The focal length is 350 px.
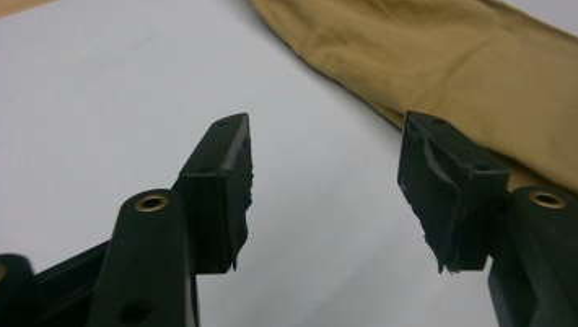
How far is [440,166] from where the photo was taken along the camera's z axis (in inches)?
3.39

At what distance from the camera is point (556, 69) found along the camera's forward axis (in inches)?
9.83

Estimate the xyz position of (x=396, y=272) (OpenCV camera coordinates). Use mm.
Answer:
(51, 51, 165)

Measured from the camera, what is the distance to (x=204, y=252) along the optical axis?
82mm

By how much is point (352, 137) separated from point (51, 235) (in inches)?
6.50

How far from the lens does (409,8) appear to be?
0.892 feet

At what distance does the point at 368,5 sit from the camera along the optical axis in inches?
10.64

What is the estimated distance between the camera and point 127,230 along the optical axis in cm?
6.8

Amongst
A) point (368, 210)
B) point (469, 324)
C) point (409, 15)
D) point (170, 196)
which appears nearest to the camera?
point (170, 196)

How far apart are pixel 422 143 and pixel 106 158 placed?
6.82 inches

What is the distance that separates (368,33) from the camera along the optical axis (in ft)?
0.838

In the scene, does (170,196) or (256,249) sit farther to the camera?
(256,249)

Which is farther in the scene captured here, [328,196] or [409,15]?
[409,15]

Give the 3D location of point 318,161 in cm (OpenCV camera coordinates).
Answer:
(1.7, -0.1, 20.2)

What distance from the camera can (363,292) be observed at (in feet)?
0.524

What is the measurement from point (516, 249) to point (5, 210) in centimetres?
21.5

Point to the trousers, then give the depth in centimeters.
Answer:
(486, 57), 25.4 centimeters

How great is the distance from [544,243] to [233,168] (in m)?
0.063
